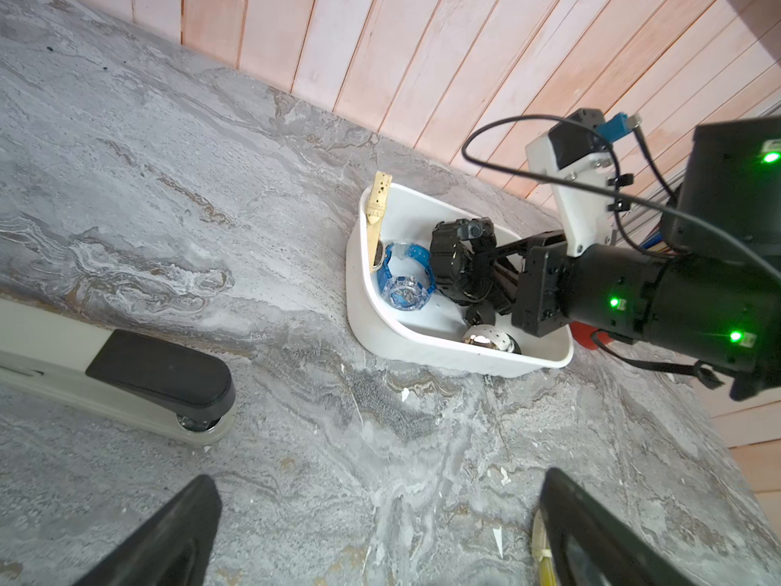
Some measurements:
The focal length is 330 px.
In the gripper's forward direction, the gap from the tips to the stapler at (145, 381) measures 6.5cm.
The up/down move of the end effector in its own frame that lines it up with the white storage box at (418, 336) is 4.5cm down.
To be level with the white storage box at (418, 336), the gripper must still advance 14.2cm.
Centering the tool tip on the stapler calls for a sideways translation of 11.5cm left.
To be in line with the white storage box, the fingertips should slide 2.9cm right.
